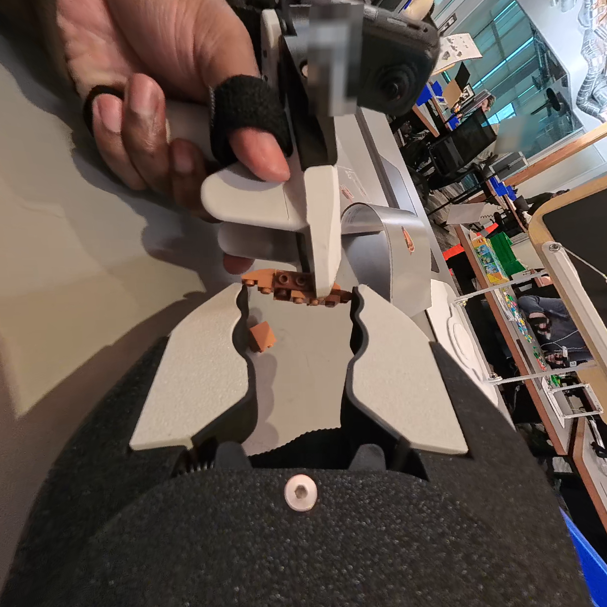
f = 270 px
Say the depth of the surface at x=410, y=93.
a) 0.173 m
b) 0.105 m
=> a
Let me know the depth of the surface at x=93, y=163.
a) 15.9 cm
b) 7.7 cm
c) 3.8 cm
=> a
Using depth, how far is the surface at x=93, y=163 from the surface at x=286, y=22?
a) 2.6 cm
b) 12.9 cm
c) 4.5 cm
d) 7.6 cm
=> b
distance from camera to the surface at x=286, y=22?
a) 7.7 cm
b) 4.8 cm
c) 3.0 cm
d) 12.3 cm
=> d
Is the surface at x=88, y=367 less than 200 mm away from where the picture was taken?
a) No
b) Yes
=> b
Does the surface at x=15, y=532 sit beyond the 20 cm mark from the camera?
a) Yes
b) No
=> b
